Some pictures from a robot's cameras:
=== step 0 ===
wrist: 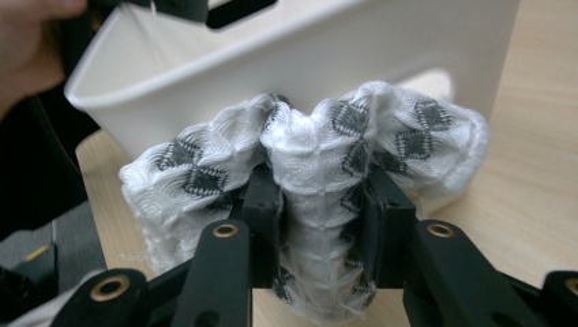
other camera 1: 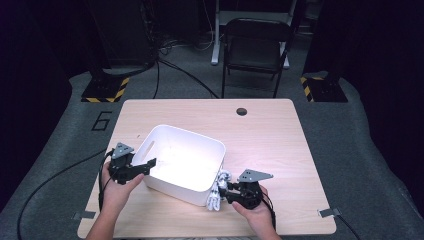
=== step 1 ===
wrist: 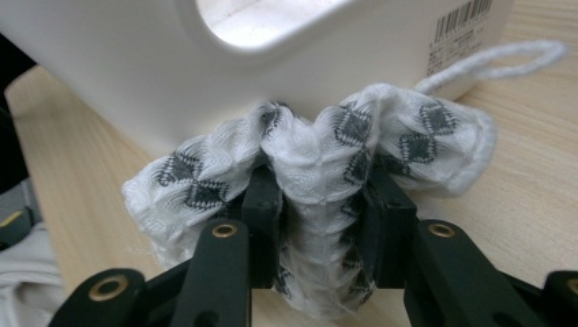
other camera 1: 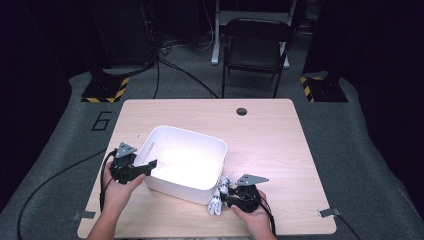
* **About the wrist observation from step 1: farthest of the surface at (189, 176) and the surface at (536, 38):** the surface at (536, 38)
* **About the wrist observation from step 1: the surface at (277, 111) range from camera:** 88 mm
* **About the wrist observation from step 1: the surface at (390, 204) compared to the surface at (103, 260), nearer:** the surface at (390, 204)
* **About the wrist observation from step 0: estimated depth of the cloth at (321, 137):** 77 mm
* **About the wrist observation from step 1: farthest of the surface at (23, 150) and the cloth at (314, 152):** the surface at (23, 150)
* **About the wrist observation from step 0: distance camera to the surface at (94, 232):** 1164 mm
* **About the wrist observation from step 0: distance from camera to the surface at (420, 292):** 67 mm
